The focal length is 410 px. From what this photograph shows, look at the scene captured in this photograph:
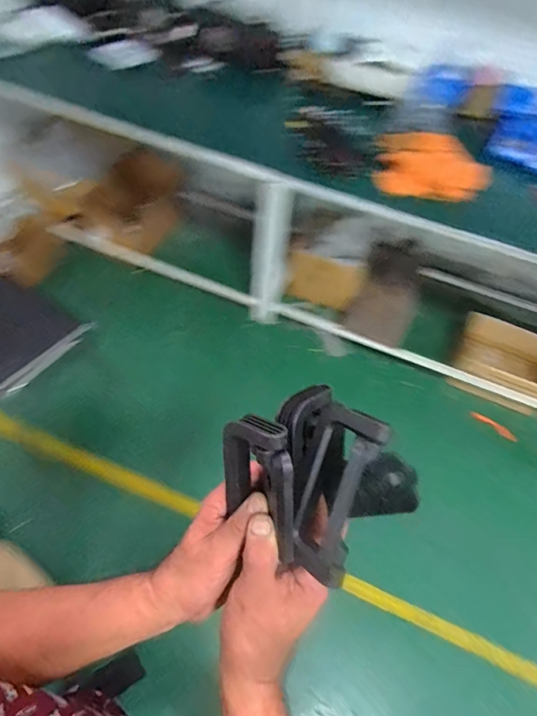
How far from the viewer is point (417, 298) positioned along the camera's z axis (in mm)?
1817

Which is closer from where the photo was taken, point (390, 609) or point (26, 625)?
point (26, 625)

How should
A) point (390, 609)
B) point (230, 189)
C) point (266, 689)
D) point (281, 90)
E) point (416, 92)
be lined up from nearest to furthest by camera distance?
1. point (266, 689)
2. point (390, 609)
3. point (416, 92)
4. point (281, 90)
5. point (230, 189)

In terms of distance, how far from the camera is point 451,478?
71.74 inches

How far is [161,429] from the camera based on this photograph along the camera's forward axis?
1.999 m

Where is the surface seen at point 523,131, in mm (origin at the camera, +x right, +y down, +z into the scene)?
(862, -765, 1393)

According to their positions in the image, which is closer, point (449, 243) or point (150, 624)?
point (150, 624)

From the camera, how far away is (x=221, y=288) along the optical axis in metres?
1.823

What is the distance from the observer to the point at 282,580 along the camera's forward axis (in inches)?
12.85

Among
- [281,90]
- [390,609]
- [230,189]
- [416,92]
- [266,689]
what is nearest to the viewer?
[266,689]

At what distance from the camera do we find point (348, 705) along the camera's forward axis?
3.957 feet

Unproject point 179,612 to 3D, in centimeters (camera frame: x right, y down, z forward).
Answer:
(-7.1, 20.4, 33.2)

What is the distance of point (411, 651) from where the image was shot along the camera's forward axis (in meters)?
1.259

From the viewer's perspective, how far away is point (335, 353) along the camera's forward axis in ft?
6.075

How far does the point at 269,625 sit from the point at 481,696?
53.66 inches

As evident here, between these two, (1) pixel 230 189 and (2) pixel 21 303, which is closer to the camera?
(2) pixel 21 303

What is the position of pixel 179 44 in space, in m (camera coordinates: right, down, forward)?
(-0.342, -1.208, 1.590)

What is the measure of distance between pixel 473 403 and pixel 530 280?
1.787 ft

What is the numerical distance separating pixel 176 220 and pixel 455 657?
211.2cm

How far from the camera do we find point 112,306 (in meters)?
1.887

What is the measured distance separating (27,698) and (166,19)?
192.1 cm

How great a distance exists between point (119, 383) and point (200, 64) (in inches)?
54.99

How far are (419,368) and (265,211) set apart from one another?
94.3 centimetres
